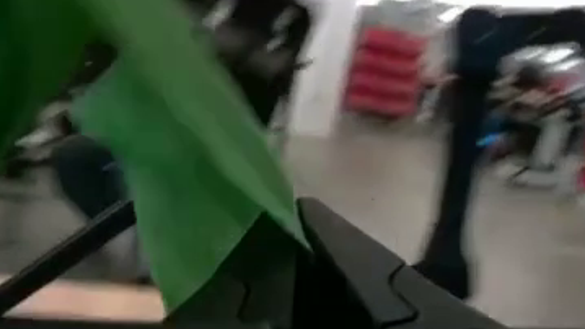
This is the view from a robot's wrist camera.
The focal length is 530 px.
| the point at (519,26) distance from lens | 51.4 cm |
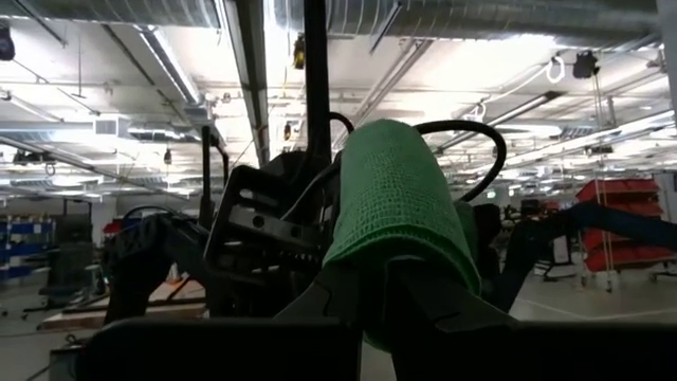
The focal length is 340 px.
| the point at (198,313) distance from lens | 180.6 cm |
